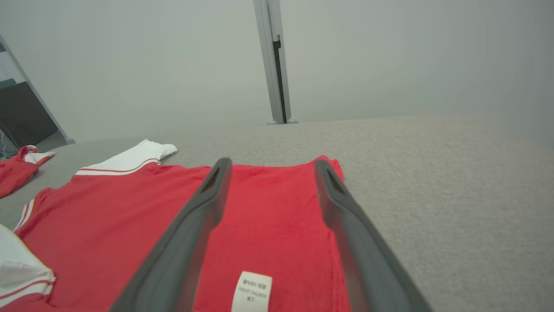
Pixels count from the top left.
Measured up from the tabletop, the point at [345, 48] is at 77 millimetres.
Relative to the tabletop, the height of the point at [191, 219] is 122 millimetres.
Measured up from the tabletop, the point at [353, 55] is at 59 millimetres.
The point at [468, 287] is 0 millimetres above the tabletop.
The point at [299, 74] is 18 millimetres above the tabletop.
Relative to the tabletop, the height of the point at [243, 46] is 112 millimetres.
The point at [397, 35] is 98 millimetres above the tabletop.
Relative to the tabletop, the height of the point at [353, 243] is 112 millimetres.
